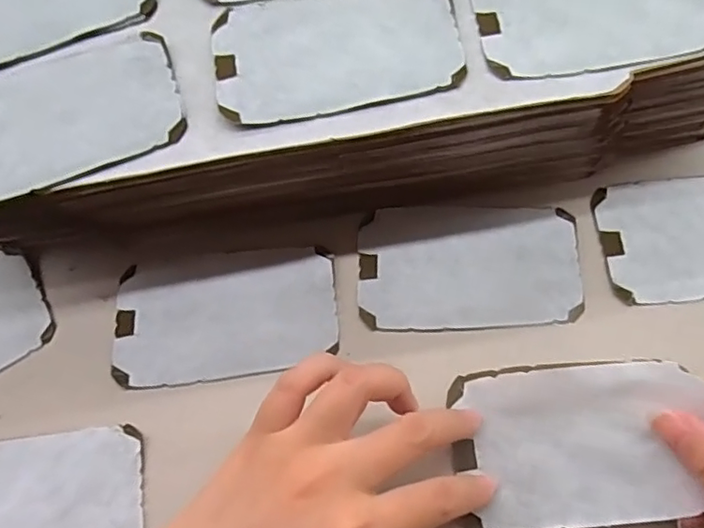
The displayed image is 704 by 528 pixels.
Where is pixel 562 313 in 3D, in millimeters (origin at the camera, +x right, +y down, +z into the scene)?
(112, 26, 303)

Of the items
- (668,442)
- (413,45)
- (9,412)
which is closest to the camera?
(668,442)

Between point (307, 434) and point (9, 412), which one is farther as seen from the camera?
point (9, 412)

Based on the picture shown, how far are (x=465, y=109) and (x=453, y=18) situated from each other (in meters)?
0.054

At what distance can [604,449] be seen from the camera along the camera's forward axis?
25.7 centimetres

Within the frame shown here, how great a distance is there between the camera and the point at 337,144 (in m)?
0.281

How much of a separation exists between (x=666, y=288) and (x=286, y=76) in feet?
0.748

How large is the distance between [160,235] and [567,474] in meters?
0.251

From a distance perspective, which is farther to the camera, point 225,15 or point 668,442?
point 225,15

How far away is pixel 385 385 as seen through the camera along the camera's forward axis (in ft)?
0.840

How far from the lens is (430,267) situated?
31.9 centimetres

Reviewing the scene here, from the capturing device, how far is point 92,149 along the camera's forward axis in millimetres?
284

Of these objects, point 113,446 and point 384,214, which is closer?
point 113,446

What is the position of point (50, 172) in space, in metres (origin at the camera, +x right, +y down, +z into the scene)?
(-0.140, -0.043, 0.282)

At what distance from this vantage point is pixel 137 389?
0.314 meters

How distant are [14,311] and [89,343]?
0.159 ft

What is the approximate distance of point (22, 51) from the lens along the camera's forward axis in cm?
31.0

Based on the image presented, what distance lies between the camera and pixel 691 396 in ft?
0.768

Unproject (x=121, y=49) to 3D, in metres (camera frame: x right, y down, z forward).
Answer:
(-0.116, -0.108, 0.303)

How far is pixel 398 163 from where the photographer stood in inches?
12.08

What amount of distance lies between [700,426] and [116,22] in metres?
0.335

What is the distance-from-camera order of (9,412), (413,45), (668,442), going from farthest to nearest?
(9,412) → (413,45) → (668,442)

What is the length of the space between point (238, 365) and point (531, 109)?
0.653ft
